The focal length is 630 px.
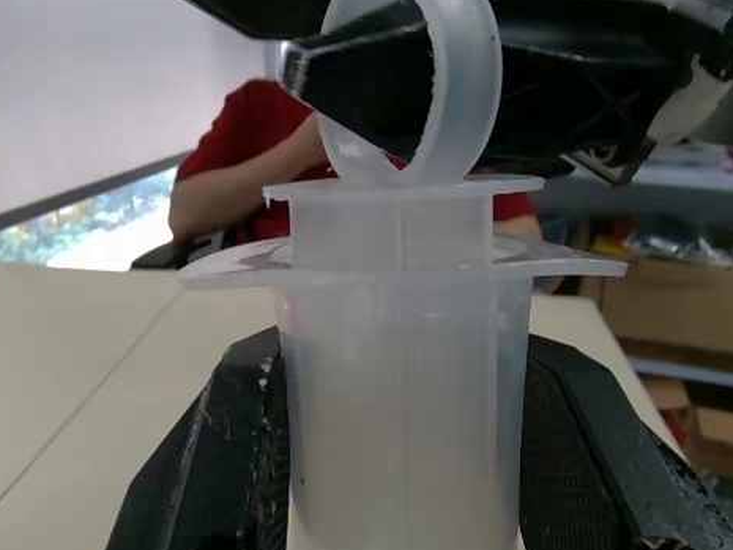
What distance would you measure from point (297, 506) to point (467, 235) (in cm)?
4.8

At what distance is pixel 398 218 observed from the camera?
8.1 centimetres

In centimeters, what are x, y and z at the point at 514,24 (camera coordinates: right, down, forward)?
(1.8, -3.1, 7.8)

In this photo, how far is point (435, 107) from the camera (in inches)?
2.92

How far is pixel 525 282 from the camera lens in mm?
84

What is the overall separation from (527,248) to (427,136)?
1.06 inches

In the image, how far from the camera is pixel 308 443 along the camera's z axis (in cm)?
8.7

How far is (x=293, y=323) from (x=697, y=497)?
0.168ft

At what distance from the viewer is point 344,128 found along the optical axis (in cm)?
8.3

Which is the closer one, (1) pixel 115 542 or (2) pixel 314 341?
(1) pixel 115 542

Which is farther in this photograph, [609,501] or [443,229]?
[443,229]

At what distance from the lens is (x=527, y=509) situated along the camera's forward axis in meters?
0.086

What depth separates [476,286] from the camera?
80 millimetres

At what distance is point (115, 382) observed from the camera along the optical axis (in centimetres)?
42.5

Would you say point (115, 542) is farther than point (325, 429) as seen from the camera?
No

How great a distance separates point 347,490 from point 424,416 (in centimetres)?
1.6

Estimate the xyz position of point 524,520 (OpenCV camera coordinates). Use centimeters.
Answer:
(2.2, 3.5, 8.8)
